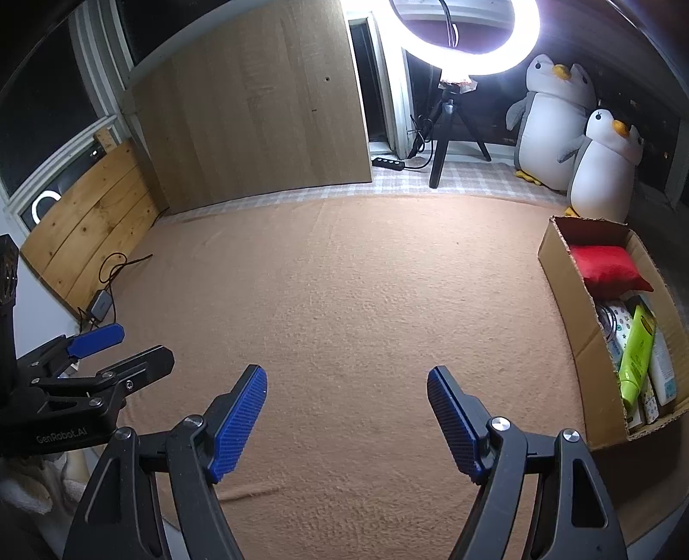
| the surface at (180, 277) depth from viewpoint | 40.4 centimeters. |
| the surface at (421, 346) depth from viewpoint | 24.8 centimeters. |
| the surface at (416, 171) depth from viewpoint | 45.6 centimeters. |
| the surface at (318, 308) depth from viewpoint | 30.1 centimeters. |
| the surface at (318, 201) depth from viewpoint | 44.1 centimeters. |
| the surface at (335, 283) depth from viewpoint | 31.8 centimeters. |
